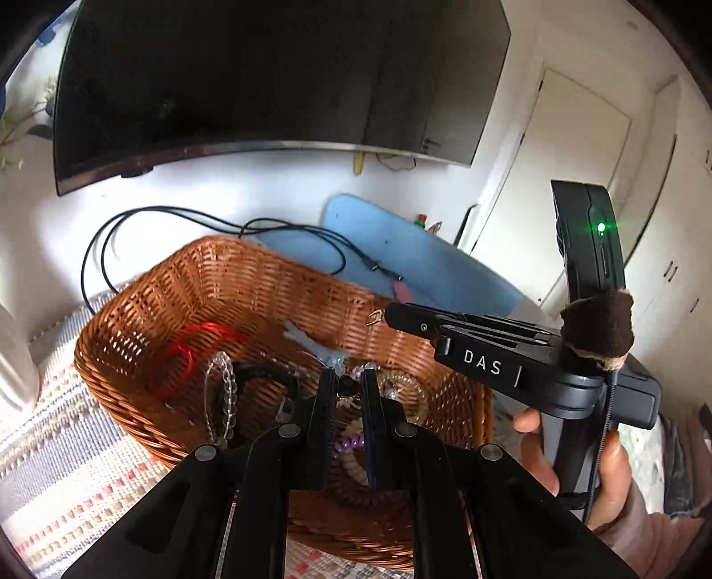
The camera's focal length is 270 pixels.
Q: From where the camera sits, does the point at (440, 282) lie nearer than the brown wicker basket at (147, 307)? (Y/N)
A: N
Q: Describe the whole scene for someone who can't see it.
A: A woven basket holding bracelets and other small items sits on a striped, woven cloth, with black gripper jaws reaching in from the bottom of the view. On the right, a hand holds a black device with a lit green light. Behind them are a large dark screen, a black cable, a blue panel and white walls and doors.
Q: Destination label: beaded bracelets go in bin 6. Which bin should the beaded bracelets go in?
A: Bin 6
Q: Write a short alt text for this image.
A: A black gripper reaches into a wicker basket of bracelets while a hand holds a black device beside it.
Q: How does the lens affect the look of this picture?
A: The wide-angle view makes straight edges look curved, and the corners of the frame are dark.
